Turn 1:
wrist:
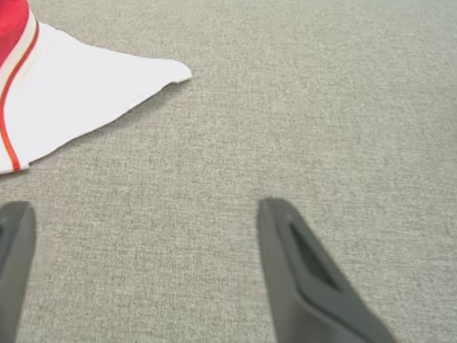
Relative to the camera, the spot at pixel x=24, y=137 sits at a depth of 276 millimetres.
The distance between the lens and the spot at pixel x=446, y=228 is 274 millimetres.
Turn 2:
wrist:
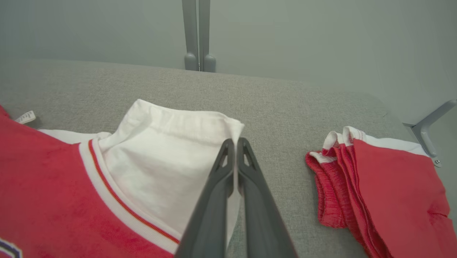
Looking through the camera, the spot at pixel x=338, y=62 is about 615 millimetres away.
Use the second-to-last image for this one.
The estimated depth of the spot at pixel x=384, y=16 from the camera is 450 millimetres.
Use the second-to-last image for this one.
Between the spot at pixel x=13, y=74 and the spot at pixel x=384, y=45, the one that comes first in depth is the spot at pixel x=13, y=74.
